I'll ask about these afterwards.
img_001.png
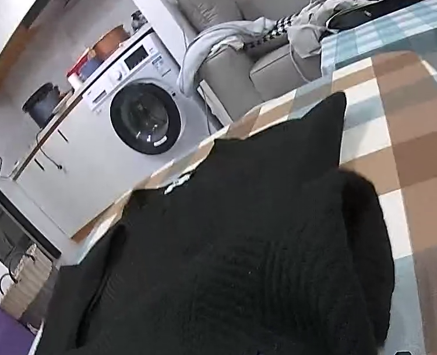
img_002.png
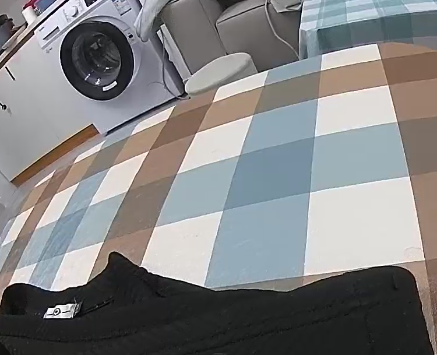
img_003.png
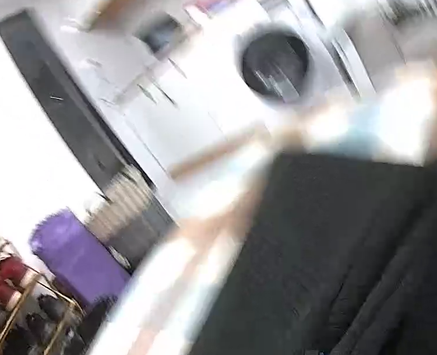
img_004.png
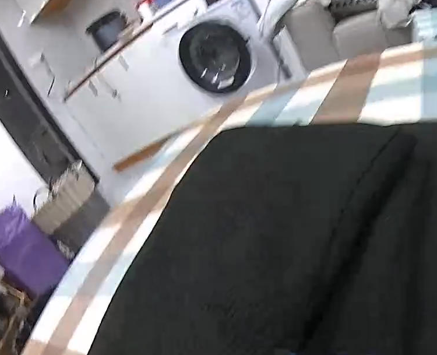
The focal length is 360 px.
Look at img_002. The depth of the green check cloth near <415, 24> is 2.6 feet.
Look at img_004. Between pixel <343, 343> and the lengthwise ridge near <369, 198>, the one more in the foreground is pixel <343, 343>.
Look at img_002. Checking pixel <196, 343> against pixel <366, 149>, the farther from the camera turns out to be pixel <366, 149>.
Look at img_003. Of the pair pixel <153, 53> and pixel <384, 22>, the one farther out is pixel <153, 53>.
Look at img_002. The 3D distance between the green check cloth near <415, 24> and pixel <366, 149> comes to 2.5 feet.
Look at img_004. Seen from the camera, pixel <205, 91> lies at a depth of 7.9 feet.
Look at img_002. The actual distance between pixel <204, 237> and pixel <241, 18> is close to 5.0 feet.
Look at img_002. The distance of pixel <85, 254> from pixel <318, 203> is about 0.8 feet.
